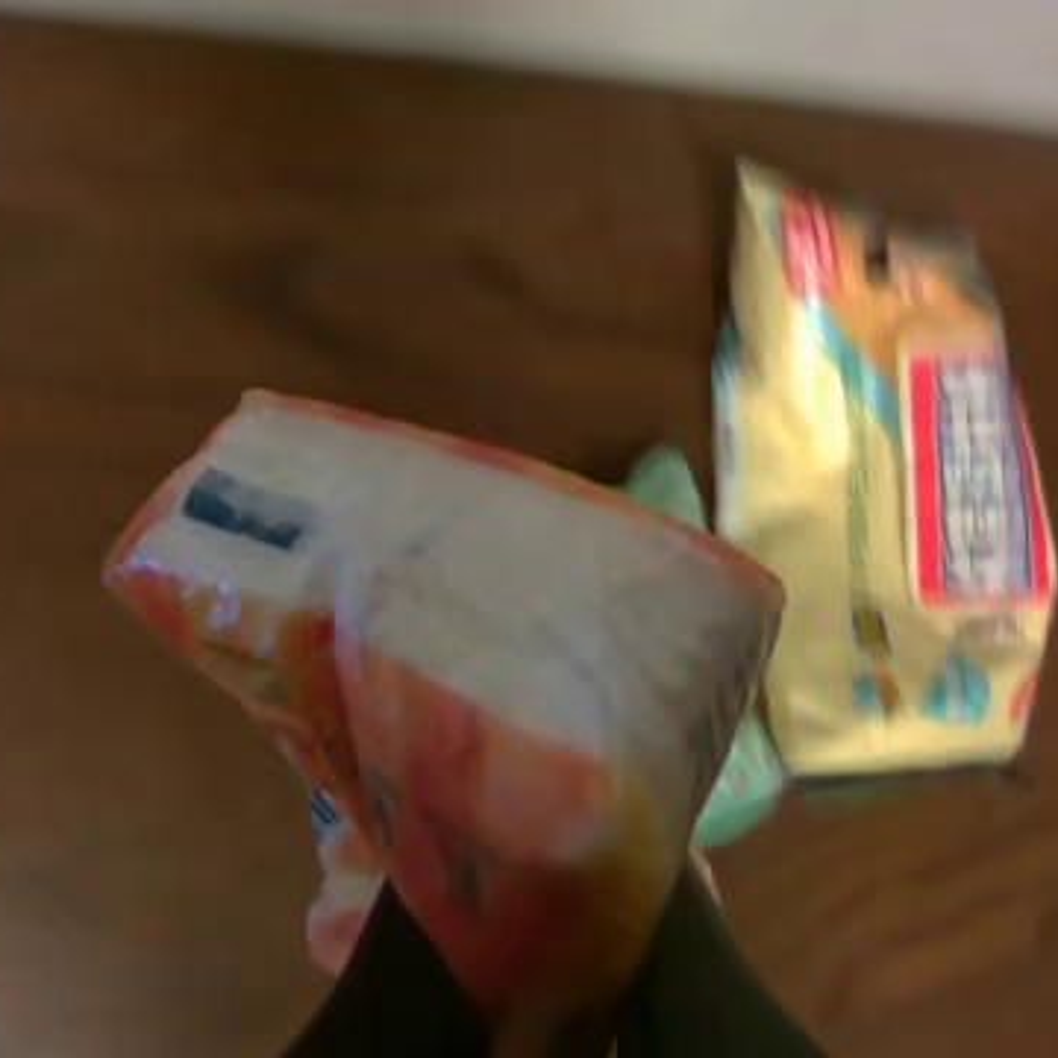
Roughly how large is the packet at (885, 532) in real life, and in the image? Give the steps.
True span: about 18.1 cm
Endpoints: (855, 214), (908, 767)
Span in the image = sqrt((908 - 855)^2 + (767 - 214)^2) = 556 px
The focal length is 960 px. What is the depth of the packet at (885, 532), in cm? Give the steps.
Depth = focal length * true span / span in the image = 960 * 18.1 / 556 = 31.3 cm
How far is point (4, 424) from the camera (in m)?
0.26
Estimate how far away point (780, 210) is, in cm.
31.1
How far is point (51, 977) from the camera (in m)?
0.25
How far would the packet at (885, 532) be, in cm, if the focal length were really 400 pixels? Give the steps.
Depth = focal length * true span / span in the image = 400 * 18.1 / 556 = 13.0 cm
